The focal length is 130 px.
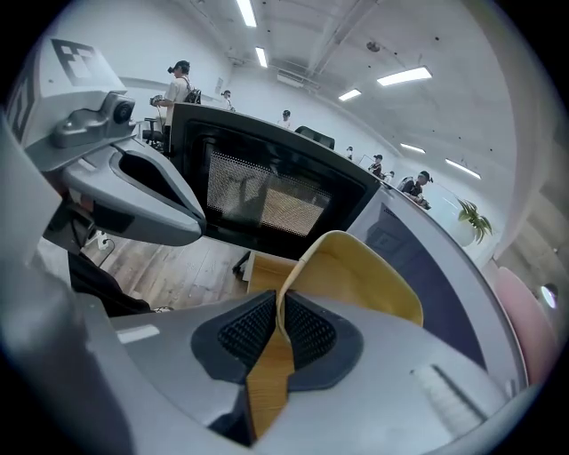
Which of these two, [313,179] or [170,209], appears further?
[313,179]

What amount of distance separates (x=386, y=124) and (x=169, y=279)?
6556mm

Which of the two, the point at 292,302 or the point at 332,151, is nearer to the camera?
the point at 292,302

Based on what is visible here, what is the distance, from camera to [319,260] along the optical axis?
143 millimetres

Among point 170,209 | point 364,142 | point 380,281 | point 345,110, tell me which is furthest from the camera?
point 364,142

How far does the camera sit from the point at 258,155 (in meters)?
0.18

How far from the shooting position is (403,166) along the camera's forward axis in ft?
13.11

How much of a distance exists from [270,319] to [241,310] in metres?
0.04

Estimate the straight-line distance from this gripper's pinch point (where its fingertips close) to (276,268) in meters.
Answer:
0.19

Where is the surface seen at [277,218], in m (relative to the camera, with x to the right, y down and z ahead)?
(-0.011, -0.012, 0.257)

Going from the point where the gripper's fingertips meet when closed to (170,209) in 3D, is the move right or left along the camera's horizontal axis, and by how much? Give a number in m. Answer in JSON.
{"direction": "left", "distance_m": 0.069}

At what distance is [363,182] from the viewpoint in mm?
190

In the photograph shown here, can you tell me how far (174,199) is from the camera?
92 millimetres

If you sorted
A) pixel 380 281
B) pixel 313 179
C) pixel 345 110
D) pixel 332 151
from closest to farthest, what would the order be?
pixel 380 281 → pixel 332 151 → pixel 313 179 → pixel 345 110

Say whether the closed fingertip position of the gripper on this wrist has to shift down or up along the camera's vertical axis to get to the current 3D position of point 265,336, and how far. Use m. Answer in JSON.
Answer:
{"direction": "down", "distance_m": 0.035}

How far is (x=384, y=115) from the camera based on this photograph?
3.17 meters

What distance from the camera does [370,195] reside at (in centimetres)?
20.3

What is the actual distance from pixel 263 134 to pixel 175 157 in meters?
0.15

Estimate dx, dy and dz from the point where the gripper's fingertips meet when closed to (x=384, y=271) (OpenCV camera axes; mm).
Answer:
(128, 3, 26)

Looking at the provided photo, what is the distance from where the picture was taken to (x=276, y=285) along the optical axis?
25.7 centimetres

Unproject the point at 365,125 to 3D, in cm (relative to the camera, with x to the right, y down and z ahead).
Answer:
(295.8, -354.7, 369.8)

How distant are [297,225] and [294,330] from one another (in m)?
0.20

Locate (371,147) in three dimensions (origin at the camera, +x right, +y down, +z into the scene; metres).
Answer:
(3.284, -2.866, 4.075)

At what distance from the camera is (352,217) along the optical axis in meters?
0.23

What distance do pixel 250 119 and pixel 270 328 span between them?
225 mm

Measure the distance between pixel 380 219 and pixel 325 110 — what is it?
5.34 metres

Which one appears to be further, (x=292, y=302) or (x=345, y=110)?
(x=345, y=110)
